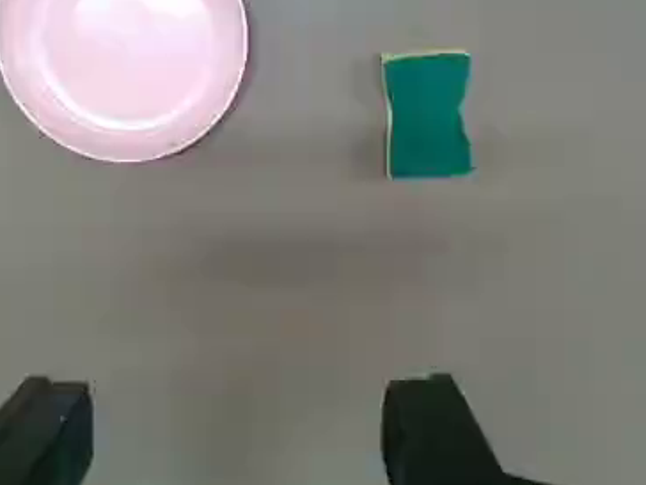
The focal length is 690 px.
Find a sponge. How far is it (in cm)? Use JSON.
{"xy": [428, 114], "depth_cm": 56.3}
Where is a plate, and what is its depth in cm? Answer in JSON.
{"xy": [121, 34], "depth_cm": 55.7}
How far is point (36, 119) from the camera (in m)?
0.55
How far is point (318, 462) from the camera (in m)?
0.65
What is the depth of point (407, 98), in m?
0.56
